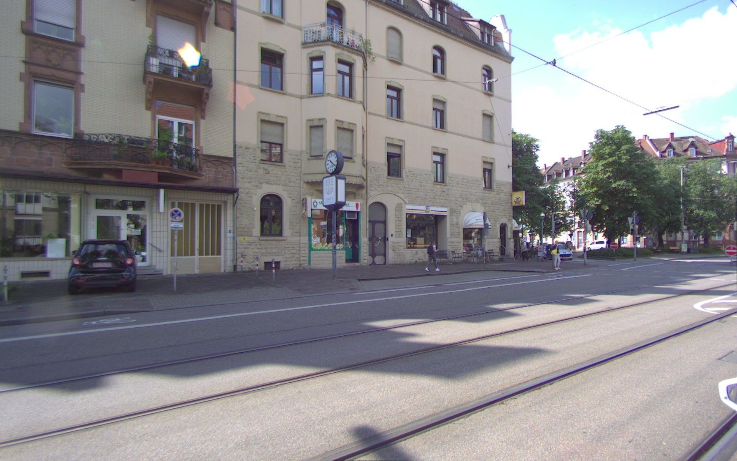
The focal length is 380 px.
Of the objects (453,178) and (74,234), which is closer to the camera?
(74,234)

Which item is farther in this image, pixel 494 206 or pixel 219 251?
pixel 494 206

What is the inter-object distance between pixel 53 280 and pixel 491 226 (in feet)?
82.5

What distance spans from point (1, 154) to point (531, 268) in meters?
23.7

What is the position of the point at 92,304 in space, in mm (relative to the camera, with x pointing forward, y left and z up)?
(9321, 6875, -1690)

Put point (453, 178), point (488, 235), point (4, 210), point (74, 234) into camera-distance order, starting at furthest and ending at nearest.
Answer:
point (488, 235), point (453, 178), point (4, 210), point (74, 234)

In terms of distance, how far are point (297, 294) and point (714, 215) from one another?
66.0 metres

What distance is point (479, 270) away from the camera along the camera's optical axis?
20.0 meters

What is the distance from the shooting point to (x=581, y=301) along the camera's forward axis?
915cm

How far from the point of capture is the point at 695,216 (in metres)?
49.4

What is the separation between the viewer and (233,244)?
17.4m

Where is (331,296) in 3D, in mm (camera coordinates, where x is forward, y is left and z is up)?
(11102, 1175, -1782)

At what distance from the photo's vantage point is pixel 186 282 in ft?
42.8

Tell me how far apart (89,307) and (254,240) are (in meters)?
9.19

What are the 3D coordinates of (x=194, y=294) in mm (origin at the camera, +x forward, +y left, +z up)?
(11329, 5289, -1752)

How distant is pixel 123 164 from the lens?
1425cm

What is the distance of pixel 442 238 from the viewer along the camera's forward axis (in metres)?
25.6

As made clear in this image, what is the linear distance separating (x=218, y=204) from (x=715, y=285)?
18.9 m

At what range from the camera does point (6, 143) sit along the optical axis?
13073 mm

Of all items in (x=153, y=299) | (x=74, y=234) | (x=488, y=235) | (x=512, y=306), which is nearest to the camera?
(x=512, y=306)

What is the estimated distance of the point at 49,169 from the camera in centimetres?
1371

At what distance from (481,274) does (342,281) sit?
7387 mm

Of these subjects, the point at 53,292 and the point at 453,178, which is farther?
the point at 453,178
